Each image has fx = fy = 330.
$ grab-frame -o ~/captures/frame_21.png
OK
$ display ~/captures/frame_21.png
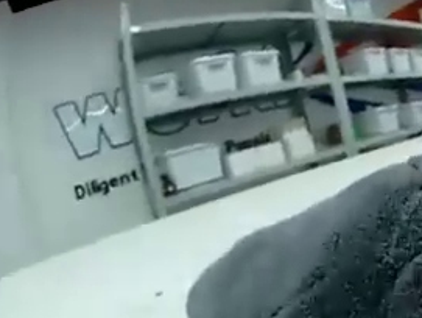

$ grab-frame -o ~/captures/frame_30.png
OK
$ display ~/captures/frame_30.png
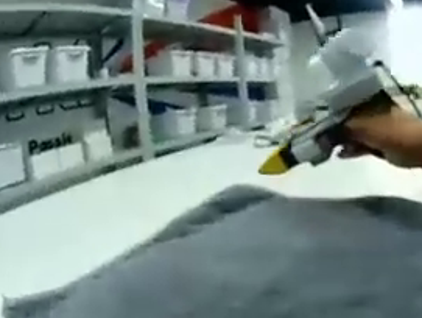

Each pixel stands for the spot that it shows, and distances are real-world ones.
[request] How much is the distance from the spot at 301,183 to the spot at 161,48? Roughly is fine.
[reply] around 11 feet
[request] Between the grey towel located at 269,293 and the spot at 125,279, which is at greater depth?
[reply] the spot at 125,279
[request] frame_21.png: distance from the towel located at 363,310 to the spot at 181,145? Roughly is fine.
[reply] around 9 feet
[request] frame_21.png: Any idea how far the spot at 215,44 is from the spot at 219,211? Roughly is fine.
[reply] around 7 feet
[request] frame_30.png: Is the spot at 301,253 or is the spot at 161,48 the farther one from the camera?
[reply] the spot at 161,48
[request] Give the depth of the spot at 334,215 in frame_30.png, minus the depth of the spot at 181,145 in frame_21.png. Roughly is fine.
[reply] -8 feet
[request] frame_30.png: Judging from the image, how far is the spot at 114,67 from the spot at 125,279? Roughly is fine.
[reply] around 10 feet
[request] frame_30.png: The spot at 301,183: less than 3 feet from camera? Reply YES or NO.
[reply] YES
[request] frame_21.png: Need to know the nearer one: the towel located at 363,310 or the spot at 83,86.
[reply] the towel located at 363,310
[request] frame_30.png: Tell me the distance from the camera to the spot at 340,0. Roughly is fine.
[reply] around 17 feet
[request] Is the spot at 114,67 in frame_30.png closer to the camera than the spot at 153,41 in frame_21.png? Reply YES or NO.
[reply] NO
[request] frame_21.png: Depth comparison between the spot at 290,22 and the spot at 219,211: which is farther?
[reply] the spot at 290,22
